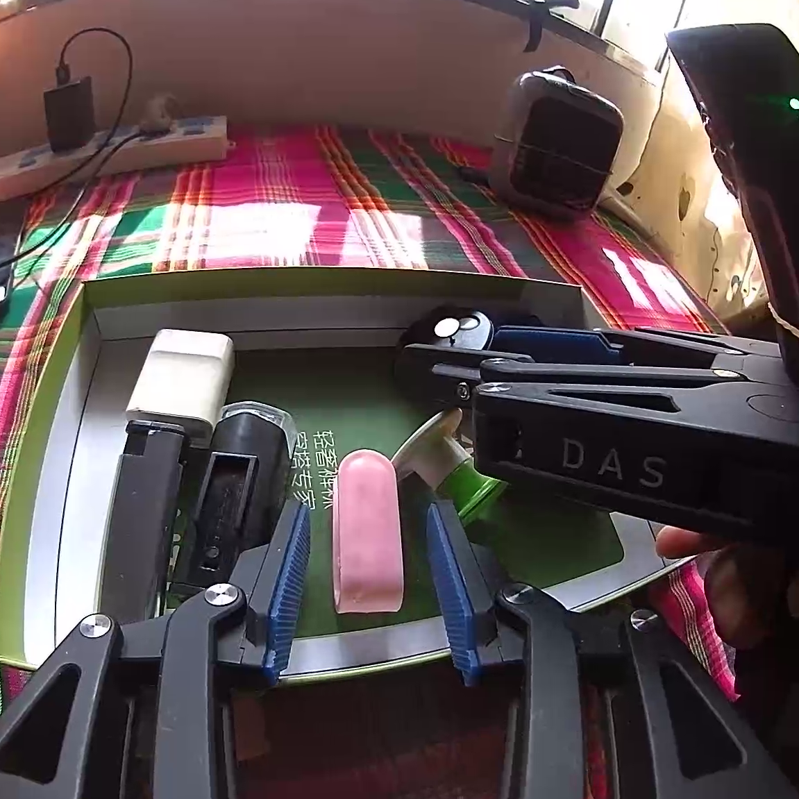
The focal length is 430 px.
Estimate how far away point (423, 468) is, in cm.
13.6
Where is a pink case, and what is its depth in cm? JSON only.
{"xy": [367, 559], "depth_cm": 11.1}
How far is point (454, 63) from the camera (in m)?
0.377
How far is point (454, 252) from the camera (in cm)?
26.9
